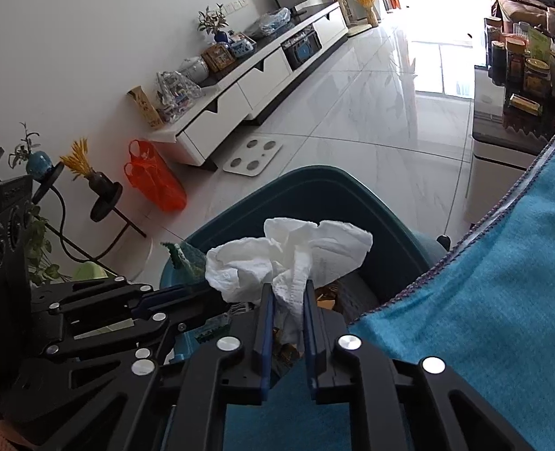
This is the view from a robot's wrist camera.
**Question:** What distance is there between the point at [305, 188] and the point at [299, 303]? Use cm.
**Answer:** approximately 15.5 cm

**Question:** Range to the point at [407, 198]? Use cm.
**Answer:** approximately 95.4 cm

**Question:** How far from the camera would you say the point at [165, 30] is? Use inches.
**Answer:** approximately 50.5 in

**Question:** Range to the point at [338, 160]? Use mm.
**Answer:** approximately 1219 mm

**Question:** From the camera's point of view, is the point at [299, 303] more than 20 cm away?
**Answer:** nope

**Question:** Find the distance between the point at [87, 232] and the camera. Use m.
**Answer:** approximately 1.312 m

